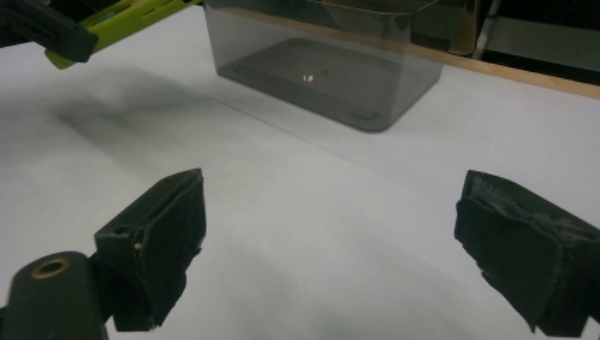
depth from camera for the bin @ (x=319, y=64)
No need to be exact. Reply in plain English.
Seen from the camera, the bin @ (x=319, y=64) lies at a depth of 27 cm.
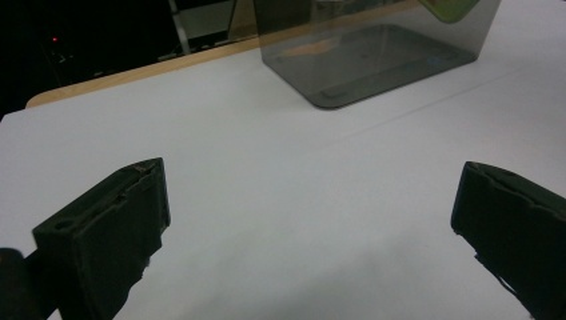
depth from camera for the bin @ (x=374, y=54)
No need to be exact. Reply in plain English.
Seen from the camera, the bin @ (x=374, y=54) lies at a depth of 26 cm.
